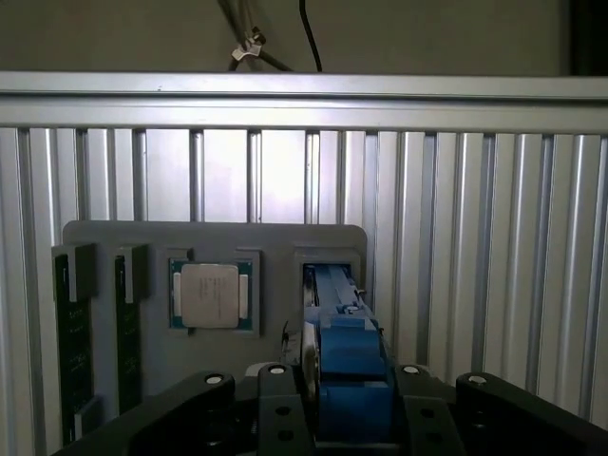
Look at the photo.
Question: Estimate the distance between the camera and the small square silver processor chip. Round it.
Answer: 0.24 m

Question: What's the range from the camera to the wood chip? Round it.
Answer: not found

